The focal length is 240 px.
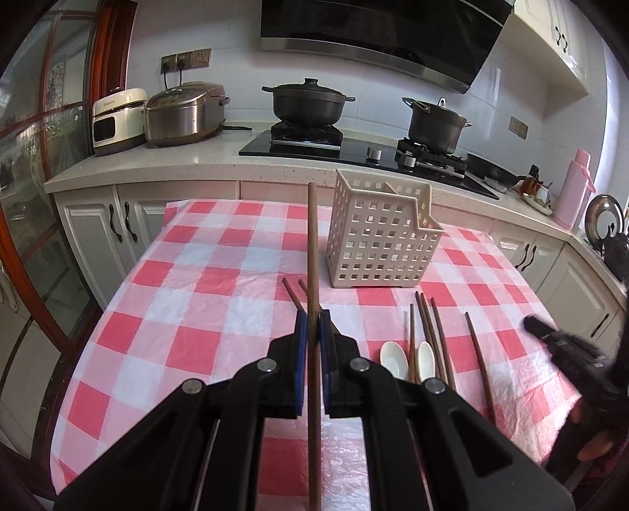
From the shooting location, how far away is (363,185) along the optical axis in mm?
331

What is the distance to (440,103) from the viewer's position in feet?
2.090

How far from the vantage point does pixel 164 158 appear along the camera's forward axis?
51.6 centimetres

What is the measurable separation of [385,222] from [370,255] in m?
0.052

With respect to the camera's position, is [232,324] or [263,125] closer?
[232,324]

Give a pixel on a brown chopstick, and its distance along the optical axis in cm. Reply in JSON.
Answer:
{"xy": [313, 252], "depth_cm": 15.7}

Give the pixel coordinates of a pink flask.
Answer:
(575, 189)

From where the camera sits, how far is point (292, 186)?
1.727 ft

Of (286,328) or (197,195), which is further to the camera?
(197,195)

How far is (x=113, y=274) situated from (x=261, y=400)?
949mm

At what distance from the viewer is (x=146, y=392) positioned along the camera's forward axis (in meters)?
0.177

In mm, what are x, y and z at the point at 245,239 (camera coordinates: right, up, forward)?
(-119, 33, 416)

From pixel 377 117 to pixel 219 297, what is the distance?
40.32 inches

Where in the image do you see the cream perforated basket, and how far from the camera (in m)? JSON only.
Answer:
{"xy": [383, 236], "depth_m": 0.293}

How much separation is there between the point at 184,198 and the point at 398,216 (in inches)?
19.82

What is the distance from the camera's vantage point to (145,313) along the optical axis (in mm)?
256

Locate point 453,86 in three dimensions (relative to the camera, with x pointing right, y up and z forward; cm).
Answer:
(62.3, 76.7, 74.0)

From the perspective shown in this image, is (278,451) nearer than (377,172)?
Yes

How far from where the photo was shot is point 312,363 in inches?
4.62

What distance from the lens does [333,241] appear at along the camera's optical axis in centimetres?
34.0

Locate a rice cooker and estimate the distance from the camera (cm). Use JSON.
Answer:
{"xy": [183, 112], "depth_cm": 56.7}
